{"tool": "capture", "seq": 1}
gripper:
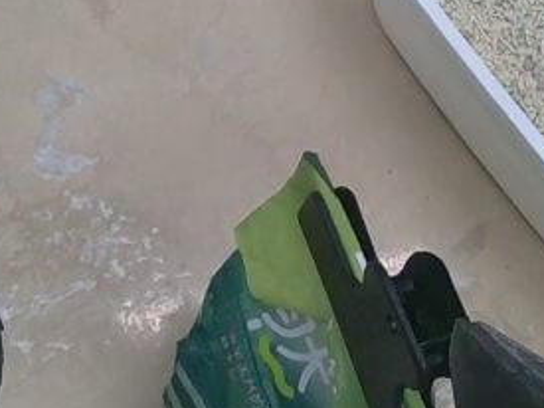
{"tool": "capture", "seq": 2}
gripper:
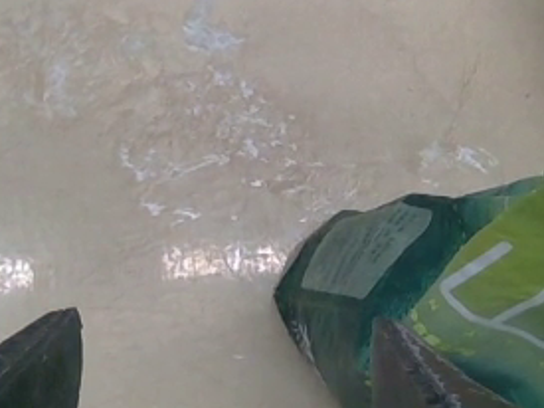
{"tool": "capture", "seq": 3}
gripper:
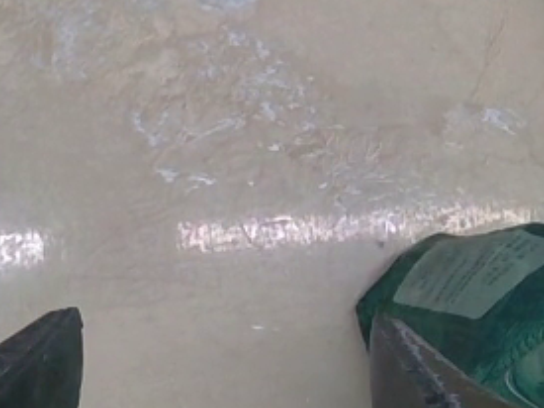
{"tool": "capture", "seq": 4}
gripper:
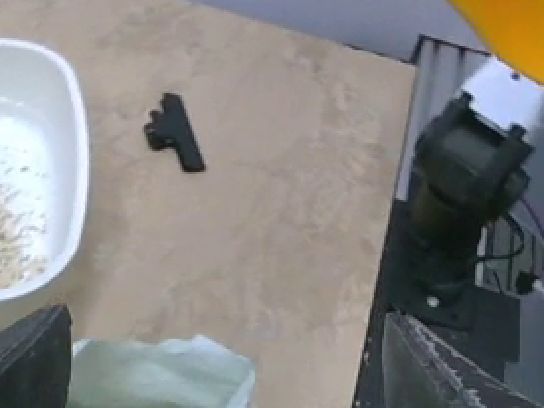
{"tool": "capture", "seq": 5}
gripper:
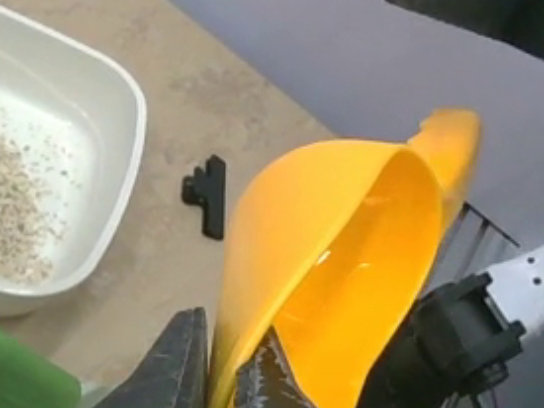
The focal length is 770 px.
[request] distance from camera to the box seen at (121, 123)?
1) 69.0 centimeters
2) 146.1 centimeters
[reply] 1
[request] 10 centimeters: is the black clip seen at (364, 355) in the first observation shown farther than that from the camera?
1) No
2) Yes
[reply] 2
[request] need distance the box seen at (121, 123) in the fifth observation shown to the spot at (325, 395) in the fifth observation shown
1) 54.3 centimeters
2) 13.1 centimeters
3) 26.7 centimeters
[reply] 1
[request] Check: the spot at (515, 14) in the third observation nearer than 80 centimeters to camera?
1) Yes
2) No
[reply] 1
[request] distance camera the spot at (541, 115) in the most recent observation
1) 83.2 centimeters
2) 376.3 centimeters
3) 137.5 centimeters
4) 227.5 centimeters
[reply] 1
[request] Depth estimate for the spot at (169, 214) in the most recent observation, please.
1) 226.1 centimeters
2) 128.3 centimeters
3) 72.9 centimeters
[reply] 3
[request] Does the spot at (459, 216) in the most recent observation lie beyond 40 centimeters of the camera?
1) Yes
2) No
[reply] 1
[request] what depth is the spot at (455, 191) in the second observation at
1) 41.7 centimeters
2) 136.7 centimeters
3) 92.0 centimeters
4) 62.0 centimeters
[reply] 1
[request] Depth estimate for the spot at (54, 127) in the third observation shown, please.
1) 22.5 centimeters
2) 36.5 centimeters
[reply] 2
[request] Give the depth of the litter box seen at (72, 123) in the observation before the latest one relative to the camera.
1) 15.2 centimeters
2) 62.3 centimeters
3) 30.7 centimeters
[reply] 2
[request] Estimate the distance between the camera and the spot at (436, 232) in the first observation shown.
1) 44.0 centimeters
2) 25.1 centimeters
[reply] 1
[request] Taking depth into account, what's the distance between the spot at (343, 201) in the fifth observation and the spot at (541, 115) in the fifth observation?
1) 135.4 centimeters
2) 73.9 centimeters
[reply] 2
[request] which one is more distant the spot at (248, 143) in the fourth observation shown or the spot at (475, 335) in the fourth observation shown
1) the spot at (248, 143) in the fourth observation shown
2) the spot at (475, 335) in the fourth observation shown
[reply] 1
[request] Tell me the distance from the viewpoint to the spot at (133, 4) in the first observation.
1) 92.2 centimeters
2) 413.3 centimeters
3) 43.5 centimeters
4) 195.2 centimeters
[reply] 3
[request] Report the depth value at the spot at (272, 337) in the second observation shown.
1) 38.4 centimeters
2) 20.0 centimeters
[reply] 1
